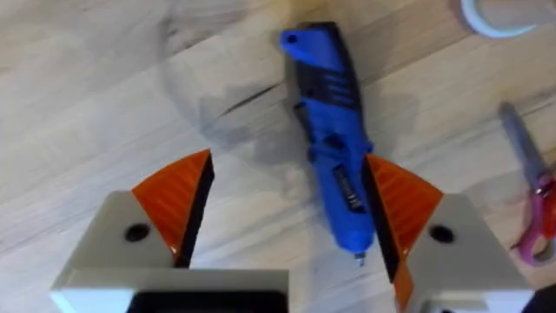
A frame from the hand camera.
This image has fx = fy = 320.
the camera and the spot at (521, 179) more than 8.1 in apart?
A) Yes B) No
A

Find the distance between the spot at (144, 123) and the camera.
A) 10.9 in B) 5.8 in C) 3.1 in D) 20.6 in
A

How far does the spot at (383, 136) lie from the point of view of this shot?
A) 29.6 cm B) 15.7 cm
A

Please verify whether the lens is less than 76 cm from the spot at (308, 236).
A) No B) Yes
B

